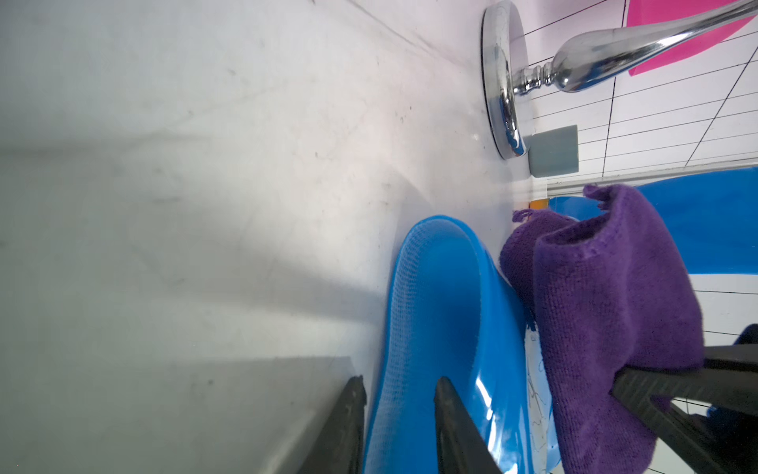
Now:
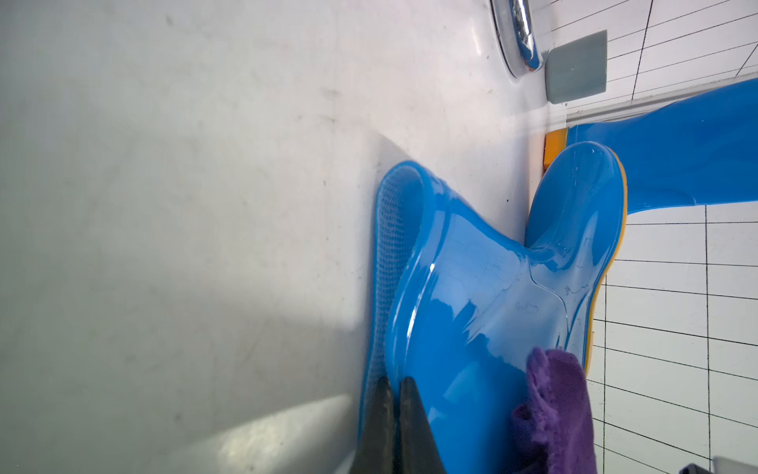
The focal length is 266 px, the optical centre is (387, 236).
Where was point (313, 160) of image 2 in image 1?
[374, 234]
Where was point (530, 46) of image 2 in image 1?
[516, 138]
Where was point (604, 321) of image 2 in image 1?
hidden
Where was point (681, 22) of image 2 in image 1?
[636, 122]
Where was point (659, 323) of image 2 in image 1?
hidden
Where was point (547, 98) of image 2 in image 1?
[530, 172]
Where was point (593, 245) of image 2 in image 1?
hidden
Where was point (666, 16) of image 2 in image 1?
[624, 117]
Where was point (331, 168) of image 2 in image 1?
[384, 239]
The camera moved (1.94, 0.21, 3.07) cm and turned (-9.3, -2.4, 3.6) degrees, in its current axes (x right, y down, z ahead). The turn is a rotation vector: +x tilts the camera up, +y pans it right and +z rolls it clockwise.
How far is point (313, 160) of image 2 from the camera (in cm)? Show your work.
Same point in image 1: (374, 234)
Lens distortion: small
Without the rotation = (374, 234) rotated by (9.3, 2.4, -3.6) degrees = (384, 191)
Parallax in x = 384 - 313 = 71 px
Pixels from centre = 384 - 387 = -3 px
Depth = (focal length · move right - pixels from centre · move ahead) / parallax = (266 · 1.94 - (-3) · 3.07) / 71 = (516.04 - (-9.21)) / 71 = 525.25 / 71 = 7.4 cm
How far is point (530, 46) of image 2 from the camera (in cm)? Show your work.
Same point in image 1: (516, 138)
Lens distortion: small, but non-square pixels can throw off triangulation
Depth by eye ≈ 21.9 cm
